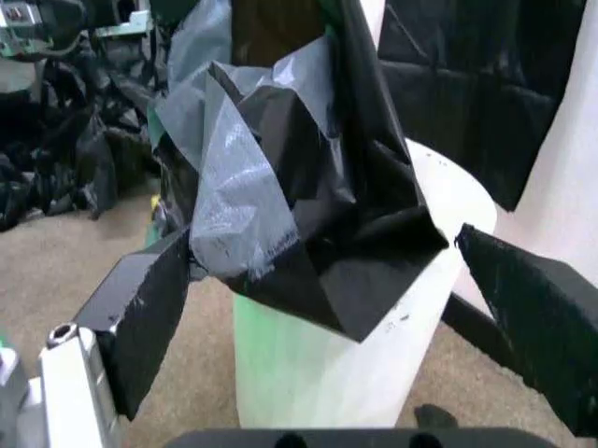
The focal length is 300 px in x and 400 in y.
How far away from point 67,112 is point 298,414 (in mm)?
775

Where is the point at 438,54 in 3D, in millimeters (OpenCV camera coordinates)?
(225, -201, 471)

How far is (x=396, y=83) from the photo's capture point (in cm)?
51.6

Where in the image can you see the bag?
(280, 176)

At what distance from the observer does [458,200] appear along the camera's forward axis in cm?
31.3

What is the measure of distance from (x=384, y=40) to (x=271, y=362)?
17.23 inches

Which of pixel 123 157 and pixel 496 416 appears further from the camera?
pixel 123 157

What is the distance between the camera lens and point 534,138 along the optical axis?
14.81 inches

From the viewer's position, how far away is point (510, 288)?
93 millimetres

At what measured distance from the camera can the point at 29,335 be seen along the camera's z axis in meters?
0.450

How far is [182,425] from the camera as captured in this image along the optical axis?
380 millimetres

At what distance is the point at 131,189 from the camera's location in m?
0.738

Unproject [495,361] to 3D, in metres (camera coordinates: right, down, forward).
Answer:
(0.349, 0.177, 0.521)

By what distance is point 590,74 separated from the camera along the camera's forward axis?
38.9cm

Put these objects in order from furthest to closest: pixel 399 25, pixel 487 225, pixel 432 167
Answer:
1. pixel 399 25
2. pixel 432 167
3. pixel 487 225

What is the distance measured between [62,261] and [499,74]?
0.771 m

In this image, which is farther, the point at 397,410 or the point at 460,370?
the point at 460,370

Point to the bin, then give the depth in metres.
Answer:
(411, 317), 0.233 metres

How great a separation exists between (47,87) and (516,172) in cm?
94.9
